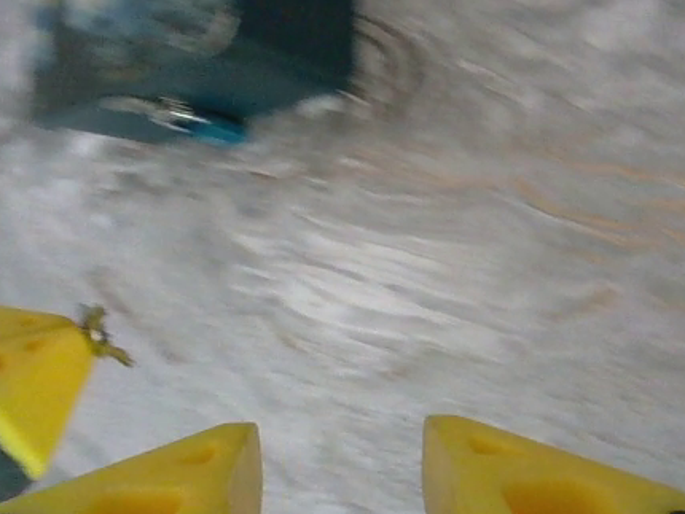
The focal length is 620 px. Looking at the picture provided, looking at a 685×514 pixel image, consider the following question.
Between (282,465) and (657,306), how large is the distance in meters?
0.179

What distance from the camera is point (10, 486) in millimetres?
174

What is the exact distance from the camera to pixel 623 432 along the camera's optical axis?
0.636 ft

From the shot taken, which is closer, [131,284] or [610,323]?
[610,323]

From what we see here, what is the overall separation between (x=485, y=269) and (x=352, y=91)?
10.1 cm

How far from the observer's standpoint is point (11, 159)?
522 millimetres

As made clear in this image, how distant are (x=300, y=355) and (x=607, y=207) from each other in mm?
149

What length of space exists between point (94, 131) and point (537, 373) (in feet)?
0.841

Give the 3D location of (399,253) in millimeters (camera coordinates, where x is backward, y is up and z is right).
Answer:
(-251, 2, 23)

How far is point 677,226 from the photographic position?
7.27 inches

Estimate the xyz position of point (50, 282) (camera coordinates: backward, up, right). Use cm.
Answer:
(-46.0, -1.9, -21.7)

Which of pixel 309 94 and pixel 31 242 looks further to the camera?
pixel 31 242

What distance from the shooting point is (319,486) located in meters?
0.276

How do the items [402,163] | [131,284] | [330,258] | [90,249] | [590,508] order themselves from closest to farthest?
[590,508]
[402,163]
[330,258]
[131,284]
[90,249]

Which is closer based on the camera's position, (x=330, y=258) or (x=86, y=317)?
(x=86, y=317)

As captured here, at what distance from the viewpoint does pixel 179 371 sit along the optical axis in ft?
1.138

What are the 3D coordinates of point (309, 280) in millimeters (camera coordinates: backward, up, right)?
(-284, -10, -15)

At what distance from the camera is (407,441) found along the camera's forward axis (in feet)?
0.808

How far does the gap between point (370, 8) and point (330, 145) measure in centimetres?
6.2

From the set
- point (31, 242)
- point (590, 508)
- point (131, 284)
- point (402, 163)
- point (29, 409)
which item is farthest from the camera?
point (31, 242)

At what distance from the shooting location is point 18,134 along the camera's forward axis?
0.515 meters

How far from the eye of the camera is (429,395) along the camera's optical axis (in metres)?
0.240

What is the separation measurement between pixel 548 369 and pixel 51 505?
6.81 inches
